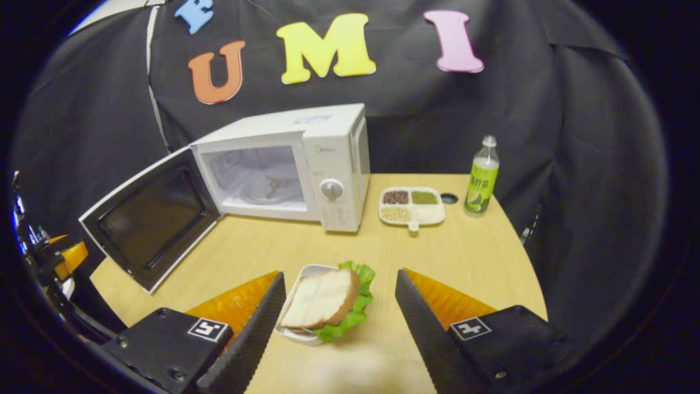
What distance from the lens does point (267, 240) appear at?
0.473m

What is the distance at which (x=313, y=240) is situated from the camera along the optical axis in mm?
469

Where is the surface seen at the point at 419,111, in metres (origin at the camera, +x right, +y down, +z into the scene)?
(0.245, -0.333, 0.690)

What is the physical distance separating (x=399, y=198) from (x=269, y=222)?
346 mm

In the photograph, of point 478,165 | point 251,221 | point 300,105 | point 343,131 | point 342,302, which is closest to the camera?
point 342,302

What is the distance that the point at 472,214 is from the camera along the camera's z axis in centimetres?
47.6

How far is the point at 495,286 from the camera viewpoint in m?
0.300

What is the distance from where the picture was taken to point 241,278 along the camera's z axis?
0.368 m

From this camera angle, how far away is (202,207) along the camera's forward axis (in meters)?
0.489

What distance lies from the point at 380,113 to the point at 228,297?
29.99 inches

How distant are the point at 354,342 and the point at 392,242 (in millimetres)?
247

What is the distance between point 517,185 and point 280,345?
1.005 meters

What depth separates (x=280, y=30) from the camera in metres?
0.596

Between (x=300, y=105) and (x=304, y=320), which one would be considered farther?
(x=300, y=105)

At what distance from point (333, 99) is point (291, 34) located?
36.2 cm

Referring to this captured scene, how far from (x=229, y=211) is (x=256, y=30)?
825 mm

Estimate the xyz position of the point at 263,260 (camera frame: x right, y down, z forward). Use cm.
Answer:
(-17.6, 15.0, 41.7)

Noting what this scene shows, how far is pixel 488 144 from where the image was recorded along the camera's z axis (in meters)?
0.400

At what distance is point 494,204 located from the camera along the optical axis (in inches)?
19.91

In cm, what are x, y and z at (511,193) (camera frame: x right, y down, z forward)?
(70.6, -0.8, 77.8)

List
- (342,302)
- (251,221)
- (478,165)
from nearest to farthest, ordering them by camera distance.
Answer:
(342,302)
(478,165)
(251,221)

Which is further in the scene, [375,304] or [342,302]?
[375,304]

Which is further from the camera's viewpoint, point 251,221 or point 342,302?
point 251,221
